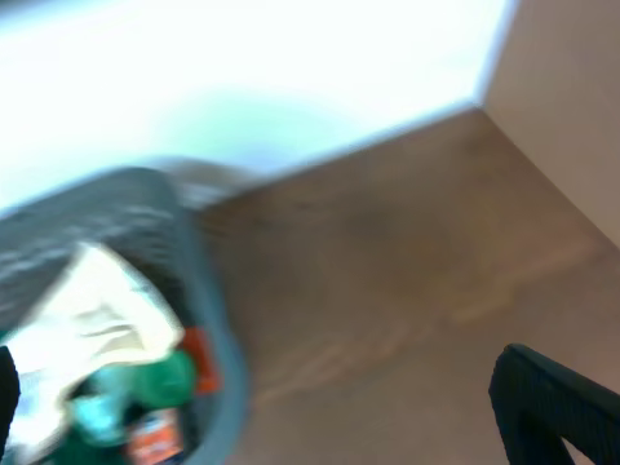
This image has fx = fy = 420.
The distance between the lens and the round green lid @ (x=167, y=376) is 46.9 cm.
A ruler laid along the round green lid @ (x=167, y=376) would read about 7.4 cm.
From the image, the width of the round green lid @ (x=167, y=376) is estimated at 5.0 cm.
